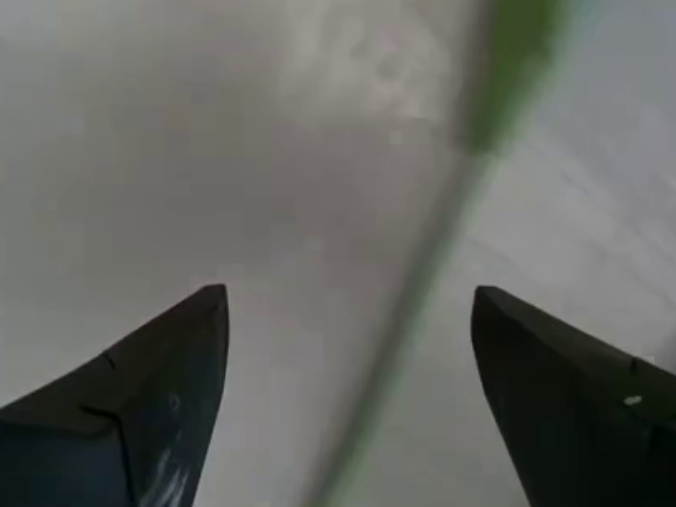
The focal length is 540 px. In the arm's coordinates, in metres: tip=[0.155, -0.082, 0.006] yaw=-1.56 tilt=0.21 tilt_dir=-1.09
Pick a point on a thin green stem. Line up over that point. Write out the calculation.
Thin green stem: at (406, 312)
Where the gripper would land: (337, 282)
Error right in the picture ≈ 0.018 m
Error up in the picture ≈ -0.009 m
Picture right, in the arm's axes = (cos(yaw), sin(yaw)) = (cos(-1.56), sin(-1.56)) = (0.011, -1.000)
Picture up, in the arm's axes = (-sin(yaw), cos(yaw)) = (1.000, 0.011)
Move = error right · picture right + error up · picture up = 0.018 · (0.011, -1.000) + (-0.009) · (1.000, 0.011) = (-0.009, -0.018) m
New position = tip + move = (0.155, -0.082) + (-0.009, -0.018) = (0.146, -0.100) m
Distance to move = √((-0.009)² + (-0.018)²) = 0.02012 m
Lined up to begin with (within 0.02 m)? 0.02012 ≥ 0.02, so no
